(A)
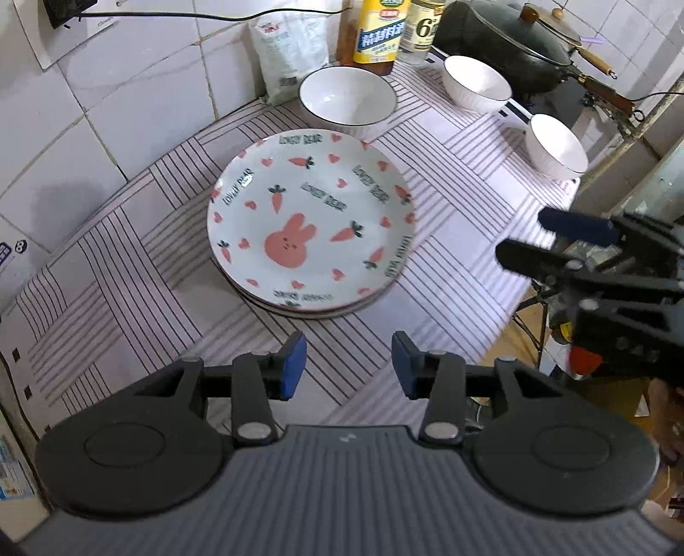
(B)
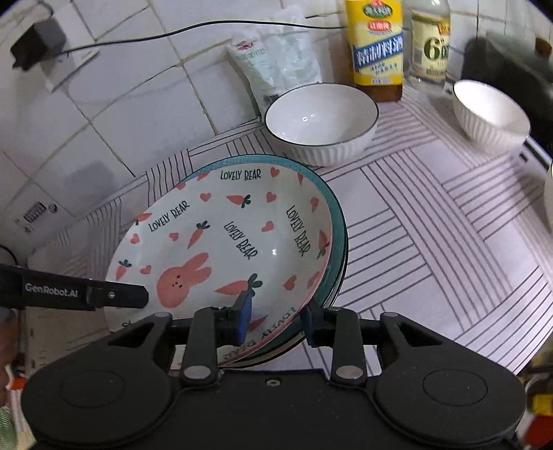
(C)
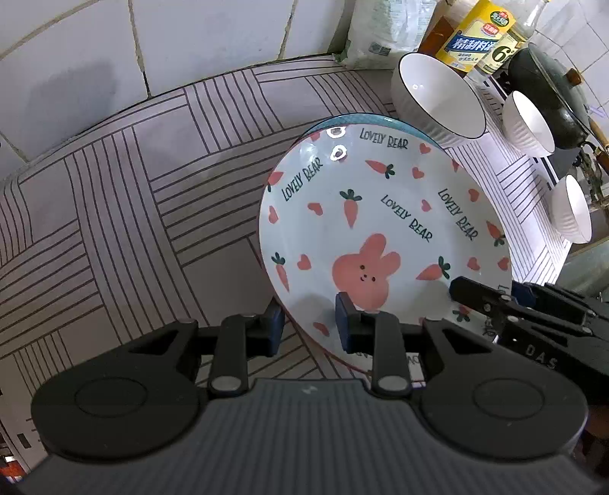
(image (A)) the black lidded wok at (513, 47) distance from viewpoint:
17.0 inches.
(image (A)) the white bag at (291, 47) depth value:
12.6 inches.
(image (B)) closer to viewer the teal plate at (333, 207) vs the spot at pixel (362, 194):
The teal plate at (333, 207).
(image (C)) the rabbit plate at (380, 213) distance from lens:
7.9 inches.
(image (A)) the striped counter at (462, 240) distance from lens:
14.3 inches.
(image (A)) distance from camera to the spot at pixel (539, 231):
15.1 inches.
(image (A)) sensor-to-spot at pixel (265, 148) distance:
12.7 inches.
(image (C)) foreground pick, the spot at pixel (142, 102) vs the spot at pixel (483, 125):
The spot at pixel (142, 102).
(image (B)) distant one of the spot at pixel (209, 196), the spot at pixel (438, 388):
The spot at pixel (209, 196).
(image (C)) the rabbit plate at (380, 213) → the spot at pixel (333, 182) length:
1.6 inches.
